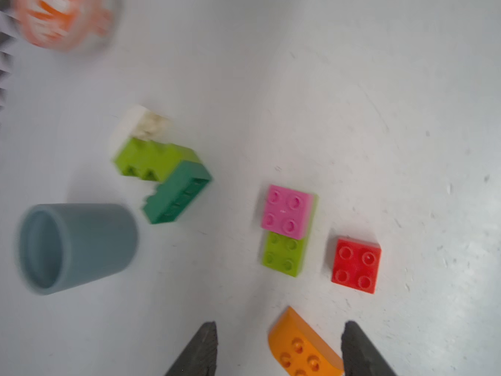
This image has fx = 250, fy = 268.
Looking at the image, how far left or right of the fingertips is the square red brick at (355, 265) in cm? No need to be exact. Say it as you would aloud.
Answer: Six centimetres to the right
Forward distance along the gripper's pointing direction, fingertips to the orange brick at (303, 357) in cm? No need to be exact. Say it as you would aloud.
Answer: Five centimetres
Give the depth of the pink brick at (287, 210) relative to the camera. [cm] No need to be exact. Say it as you would aloud.
Answer: Eighteen centimetres
How far must I translate sideways so my jaws align with the orange brick at (303, 357) in cm? No need to be exact. Say it as you would aloud.
Answer: Three centimetres to the right
How far should the hand move laterally to line up with the upright grey-blue cup at (73, 247) in cm? No need to be exact. Say it as you would aloud.
Answer: Seventeen centimetres to the left
What's the straight-line gap from fingertip to the oblong lime green brick at (283, 258) in cm? No need to be exact. Say it as you would aloud.
Answer: Ten centimetres
